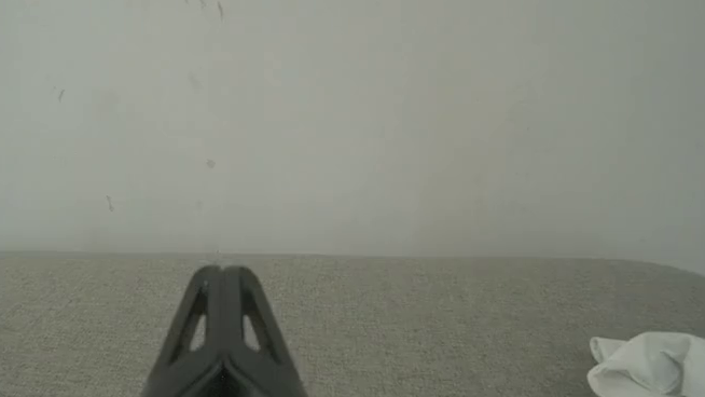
Input: What's the depth to point (489, 252)? Reply in plain English.
Output: 60.5 centimeters, roughly.
Input: Point (336, 295) vs point (29, 83): is the first one farther from the camera?
Output: No.
Input: camera to point (488, 125) distance pls
Reply in plain English.
Output: About 54.6 centimeters.
Input: is the camera less than 90 centimeters away from point (326, 52)
Output: Yes.
Input: distance from point (488, 125) to point (137, 103)? Reply in plain English.
Output: approx 34.5 centimeters
